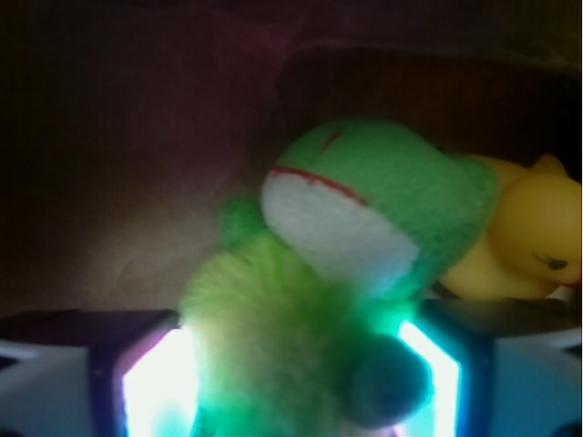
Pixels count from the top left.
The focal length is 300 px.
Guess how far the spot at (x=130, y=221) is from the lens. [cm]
Roughly 10.0 cm from the viewpoint.
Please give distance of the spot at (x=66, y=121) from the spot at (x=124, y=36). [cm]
roughly 3.3 cm
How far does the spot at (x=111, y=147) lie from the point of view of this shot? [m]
It's about 0.096 m away.
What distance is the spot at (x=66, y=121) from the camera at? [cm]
That's 9.4 cm.
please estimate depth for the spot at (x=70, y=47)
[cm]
That's 8.9 cm.
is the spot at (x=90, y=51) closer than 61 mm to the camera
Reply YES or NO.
NO
